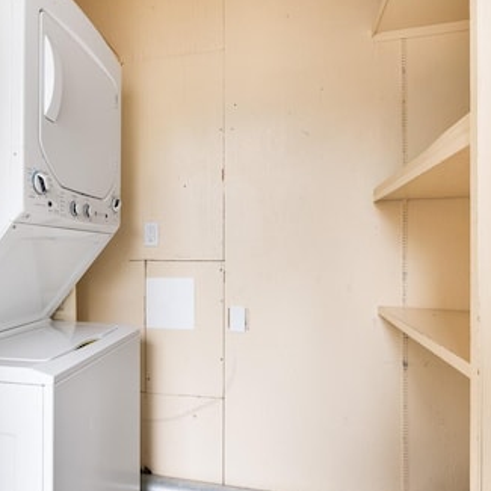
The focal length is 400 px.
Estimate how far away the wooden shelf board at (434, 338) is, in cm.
127.1
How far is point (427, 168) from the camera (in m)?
1.215
